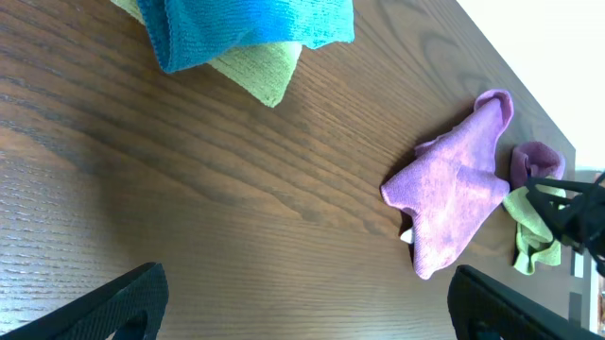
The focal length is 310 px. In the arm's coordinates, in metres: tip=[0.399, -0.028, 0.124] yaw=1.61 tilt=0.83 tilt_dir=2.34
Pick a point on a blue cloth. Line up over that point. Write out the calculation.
Blue cloth: at (196, 27)
Where the gripper would land: (172, 230)
Error right in the picture: about -0.011 m, after correcting for the viewing angle (in raw pixels, the point is right of the landing spot)
Error up in the picture: about 0.106 m
Picture right, in the arm's axes = (cos(yaw), sin(yaw)) = (cos(1.61), sin(1.61)) = (-0.039, 0.999)
Picture up, in the arm's axes = (-sin(yaw), cos(yaw)) = (-0.999, -0.039)
Move = error right * picture right + error up * picture up = -0.011 * (-0.039, 0.999) + 0.106 * (-0.999, -0.039) = (-0.105, -0.015) m
Goal = tip + move = (0.399, -0.028) + (-0.105, -0.015) = (0.294, -0.043) m
Distance to move = sqrt((-0.105)^2 + (-0.015)^2) = 0.106 m
Lined up before moving (within 0.02 m)? 0.106 >= 0.02, so no
